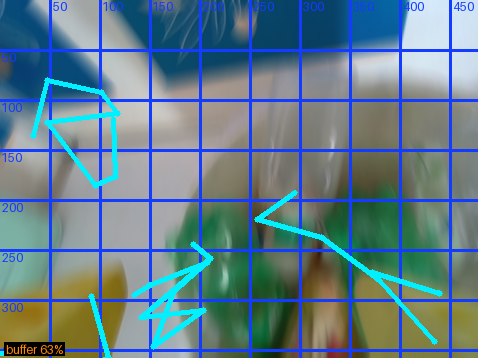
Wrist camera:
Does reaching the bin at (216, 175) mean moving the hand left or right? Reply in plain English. To reach the bin at (216, 175), the hand has to go left.
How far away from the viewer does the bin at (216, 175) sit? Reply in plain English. The distance from the camera to the bin at (216, 175) is 11 in.
